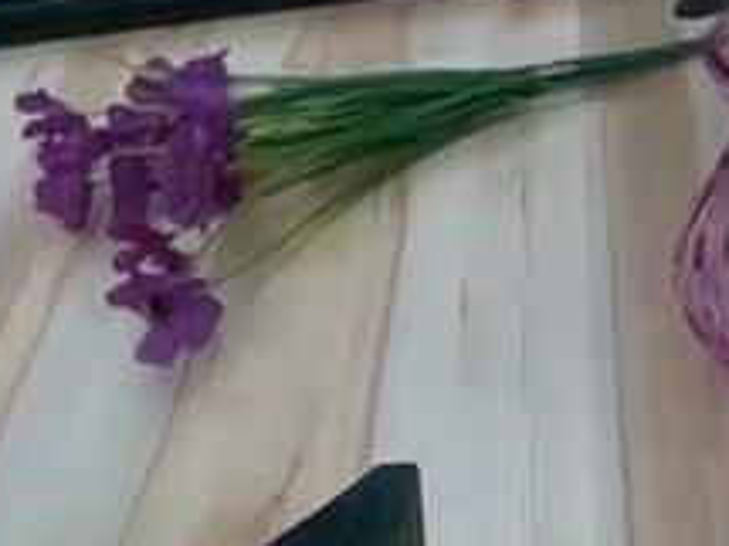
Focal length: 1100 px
How far is the spot at (x=550, y=123) from where the picture was taken?
43.6 cm
Determine whether the spot at (x=262, y=93) or the spot at (x=608, y=235) is closer to the camera.
the spot at (x=608, y=235)
camera to the spot at (x=225, y=86) distance pls
43.4 cm
Which is further into the scene, the spot at (x=323, y=279) or the spot at (x=717, y=178)?
the spot at (x=323, y=279)
What distance separates the spot at (x=500, y=486) from the camera?
32.1 cm
Using depth, how far is the spot at (x=323, y=279) from the spot at (x=608, y=235)?
10.4 cm
